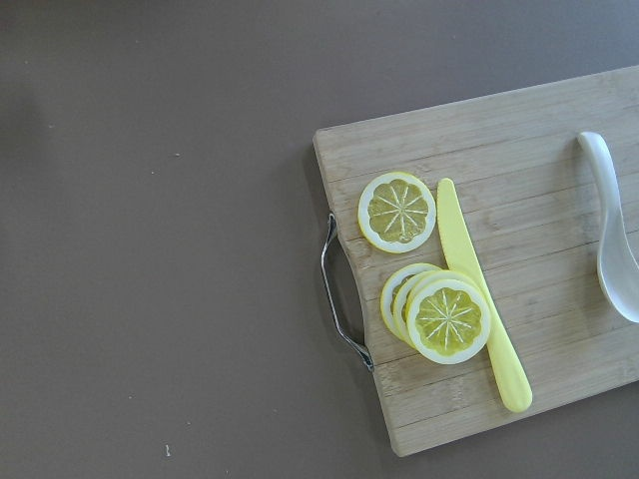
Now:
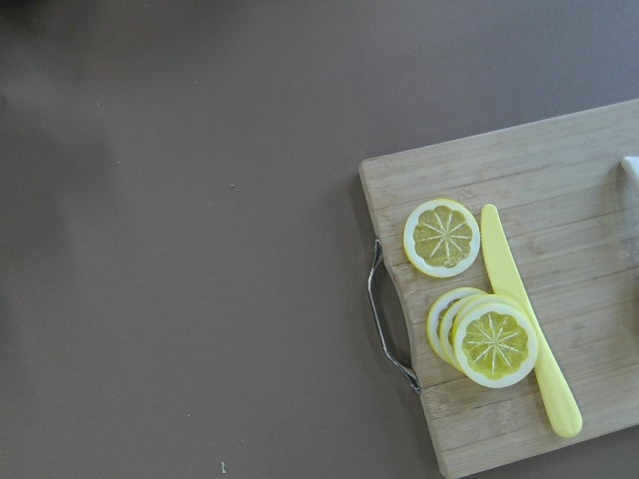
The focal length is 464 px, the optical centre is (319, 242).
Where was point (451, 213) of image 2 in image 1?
[407, 186]
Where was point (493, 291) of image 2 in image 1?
[448, 267]
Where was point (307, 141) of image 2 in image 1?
[258, 108]
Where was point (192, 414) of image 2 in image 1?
[134, 397]
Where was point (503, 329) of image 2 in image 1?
[457, 305]
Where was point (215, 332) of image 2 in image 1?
[158, 311]
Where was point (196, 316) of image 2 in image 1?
[138, 294]
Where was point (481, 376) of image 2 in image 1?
[434, 353]
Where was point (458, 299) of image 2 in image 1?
[412, 275]
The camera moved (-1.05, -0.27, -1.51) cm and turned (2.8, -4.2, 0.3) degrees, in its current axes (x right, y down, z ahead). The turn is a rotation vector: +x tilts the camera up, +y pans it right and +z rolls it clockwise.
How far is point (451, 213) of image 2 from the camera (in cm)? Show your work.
Same point in image 1: (407, 186)
Lens distortion: small
Without the rotation = (407, 186) rotated by (-2.8, 4.2, -0.3) degrees = (442, 208)
Disparity in x = 442 − 451 = -9 px, too small to triangulate
Estimated depth ≈ 34.5 cm
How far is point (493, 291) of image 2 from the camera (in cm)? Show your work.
Same point in image 1: (448, 267)
Lens distortion: small
Without the rotation = (448, 267) rotated by (-2.8, 4.2, -0.3) degrees = (486, 290)
Disparity in x = 486 − 493 = -7 px, too small to triangulate
Estimated depth ≈ 33.9 cm
